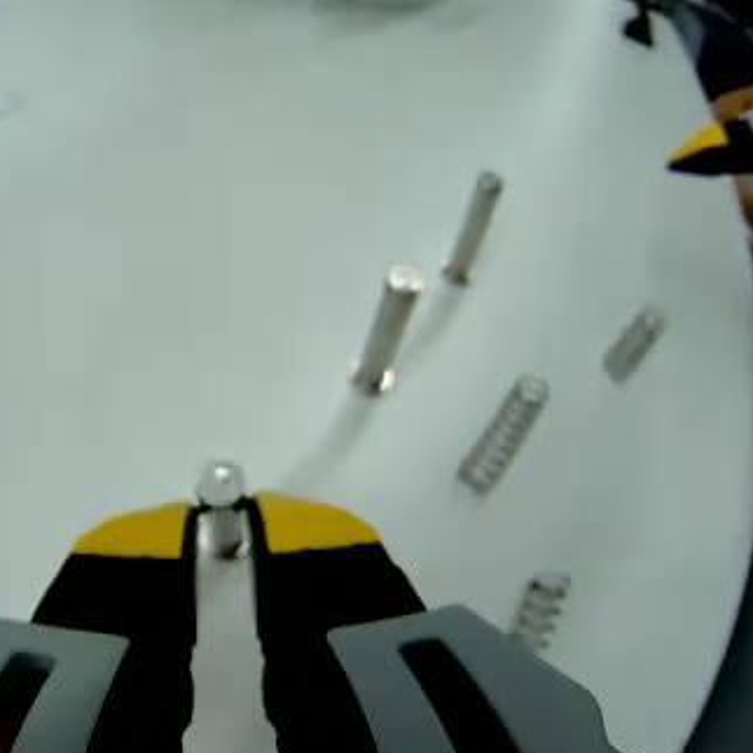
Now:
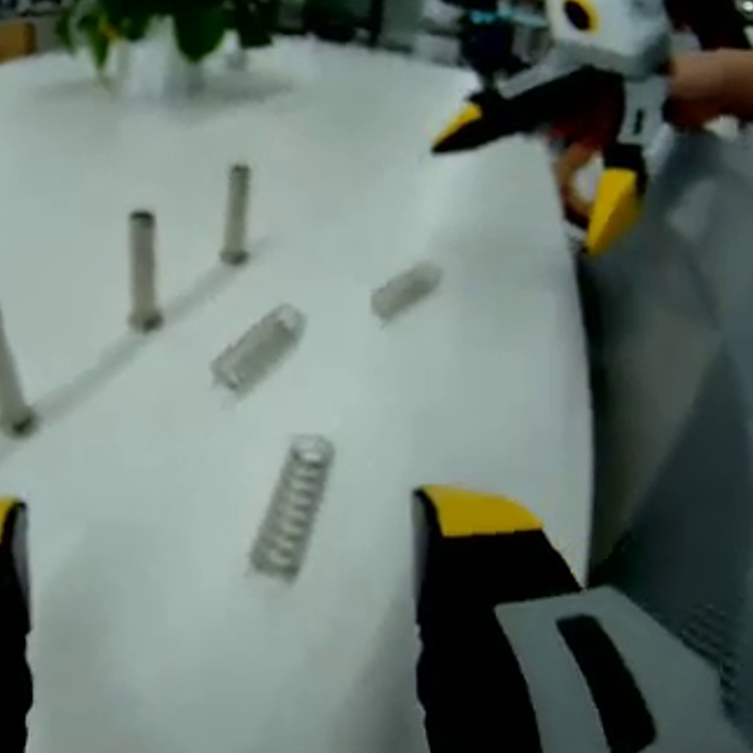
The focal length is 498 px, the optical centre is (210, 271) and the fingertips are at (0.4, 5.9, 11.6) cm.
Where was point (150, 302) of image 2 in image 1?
[383, 367]
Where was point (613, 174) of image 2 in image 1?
out of view
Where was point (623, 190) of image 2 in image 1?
out of view
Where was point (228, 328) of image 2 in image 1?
[456, 389]
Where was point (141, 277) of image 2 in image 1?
[381, 346]
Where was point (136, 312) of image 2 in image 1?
[364, 372]
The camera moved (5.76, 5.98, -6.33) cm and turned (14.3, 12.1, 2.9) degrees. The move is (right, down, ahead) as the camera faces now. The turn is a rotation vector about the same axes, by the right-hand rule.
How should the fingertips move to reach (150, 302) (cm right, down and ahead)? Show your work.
Same point in image 1: (383, 367)
Lens distortion: small
Corrected for the turn = (383, 367) rotated by (-14.3, -12.1, -2.9) degrees = (288, 490)
Disparity in y = 490 - 302 = 188 px
Pixels from centre = 490 - 271 = 219 px
Depth = (focal length * move down - pixels from centre * move ahead) / disparity = (498 * 5.98 - 219 * (-6.33)) / 188 = (2978.04 - (-1386.27)) / 188 = 4364.31 / 188 = 23.2 cm
Right of the camera = (x - centre x) * depth / focal length = (150 - 210) * 23.2 / 498 = -2.8 cm
Down from the camera = (y - centre y) * depth / focal length = (302 - 271) * 23.2 / 498 = 1.4 cm
From the fingertips = (right, down, depth) - fingertips = (-2.8, 1.4, 23.2) - (0.4, 5.9, 11.6) = (-3.2, -4.5, 11.6) cm
Between the fingers? no
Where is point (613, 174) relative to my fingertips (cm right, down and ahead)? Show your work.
Same point in image 1: out of view, so can't triangulate
Estimated depth: about 18.5 cm
Right of the camera: about 20.2 cm
Down from the camera: about -4.9 cm
From the fingertips = (right, down, depth) - fingertips = (20.2, -4.9, 18.5) - (0.4, 5.9, 11.6) = (19.8, -10.8, 6.9) cm
Between the fingers? no
